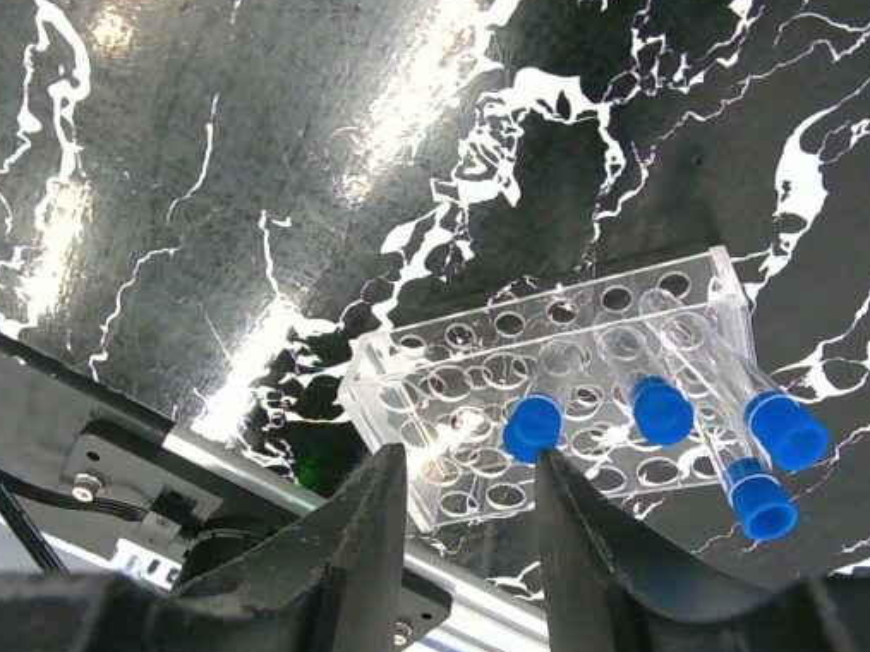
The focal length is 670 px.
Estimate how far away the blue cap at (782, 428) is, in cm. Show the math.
Physical span ≈ 1.9 cm
Opposite edges: (753, 399), (815, 461)
Apparent span = √((815 - 753)² + (461 - 399)²) = 88 px
Distance = focal length · physical span / apparent span = 670 · 1.9 / 88 = 14.5 cm
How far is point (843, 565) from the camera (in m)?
0.31
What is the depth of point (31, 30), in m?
0.20
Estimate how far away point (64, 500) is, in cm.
32.9
